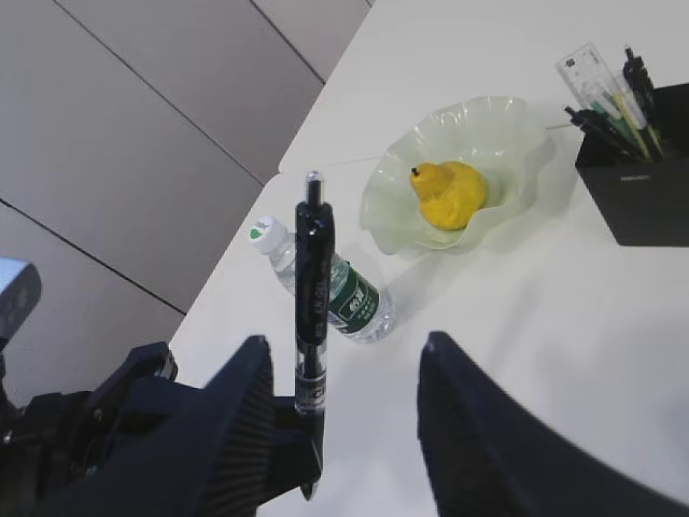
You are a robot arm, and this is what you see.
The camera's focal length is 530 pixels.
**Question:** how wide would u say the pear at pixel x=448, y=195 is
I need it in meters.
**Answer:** 0.072 m

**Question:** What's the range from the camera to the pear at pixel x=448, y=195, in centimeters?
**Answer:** 54.5 cm

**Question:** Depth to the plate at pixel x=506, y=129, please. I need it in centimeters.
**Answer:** 58.9 cm

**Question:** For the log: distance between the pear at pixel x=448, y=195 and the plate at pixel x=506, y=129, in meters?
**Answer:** 0.115 m

